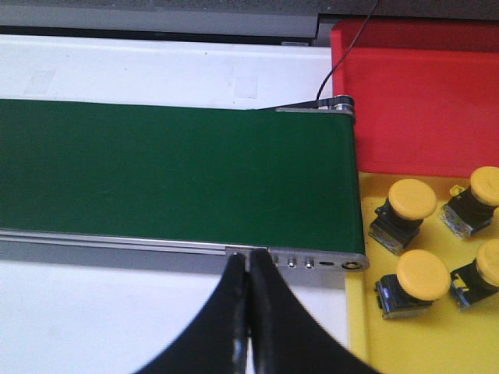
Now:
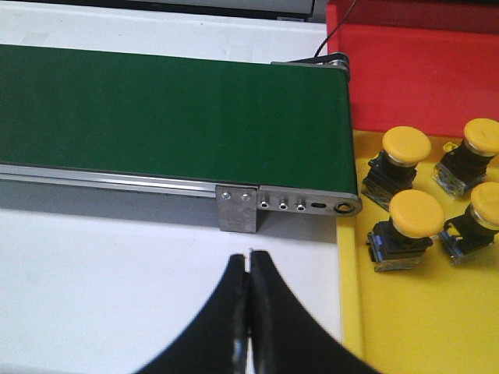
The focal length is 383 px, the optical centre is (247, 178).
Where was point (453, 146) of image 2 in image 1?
[460, 190]
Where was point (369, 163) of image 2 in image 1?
[376, 210]
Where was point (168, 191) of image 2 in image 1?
[179, 250]
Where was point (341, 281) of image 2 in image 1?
[351, 336]
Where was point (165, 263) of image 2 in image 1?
[180, 315]
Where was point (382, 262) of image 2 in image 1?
[390, 313]
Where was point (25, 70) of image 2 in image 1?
[37, 127]
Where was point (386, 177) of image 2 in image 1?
[392, 226]
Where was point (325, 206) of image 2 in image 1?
[333, 264]
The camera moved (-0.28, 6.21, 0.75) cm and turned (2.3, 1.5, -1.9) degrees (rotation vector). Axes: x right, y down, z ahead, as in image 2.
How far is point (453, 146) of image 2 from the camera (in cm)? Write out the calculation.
In image 1: (460, 190)
Lens distortion: small
Corrected for the turn = (460, 190) rotated by (-2.3, -1.5, 1.9) degrees = (447, 212)
Shift in y = 212 - 146 = 66 px
Pixels from centre = 212 - 178 = 34 px
Depth = (focal length · move down - pixels from centre · move ahead) / shift = (383 · 6.21 - 34 · 0.75) / 66 = (2378.43 - 25.5) / 66 = 2352.93 / 66 = 35.7 cm
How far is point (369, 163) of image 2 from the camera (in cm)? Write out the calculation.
In image 1: (376, 210)
Lens distortion: small
Corrected for the turn = (376, 210) rotated by (-2.3, -1.5, 1.9) degrees = (364, 229)
Shift in y = 229 - 163 = 66 px
Pixels from centre = 229 - 178 = 51 px
Depth = (focal length · move down - pixels from centre · move ahead) / shift = (383 · 6.21 - 51 · 0.75) / 66 = (2378.43 - 38.25) / 66 = 2340.18 / 66 = 35.5 cm
